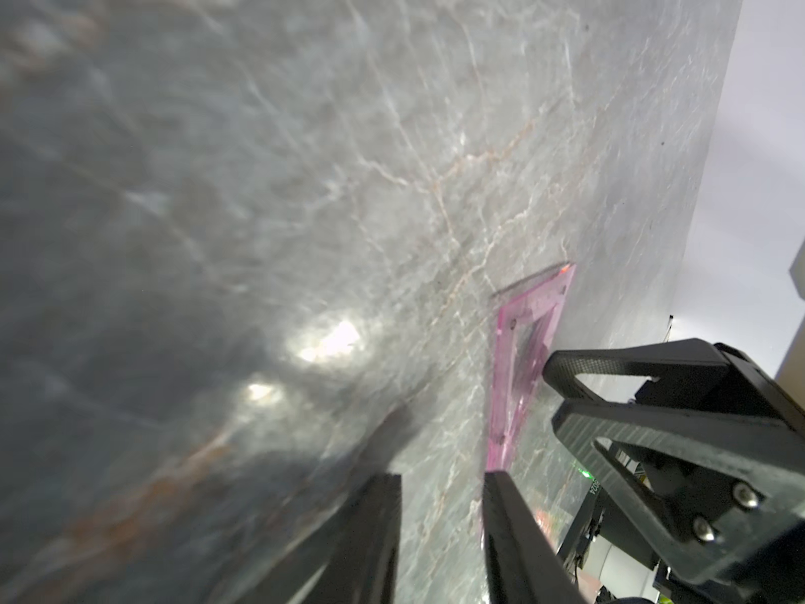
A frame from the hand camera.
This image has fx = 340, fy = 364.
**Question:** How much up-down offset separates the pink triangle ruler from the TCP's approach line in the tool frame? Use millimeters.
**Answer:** 19 up

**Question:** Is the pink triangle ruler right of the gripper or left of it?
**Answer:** right

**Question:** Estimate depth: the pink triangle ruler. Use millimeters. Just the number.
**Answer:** 139

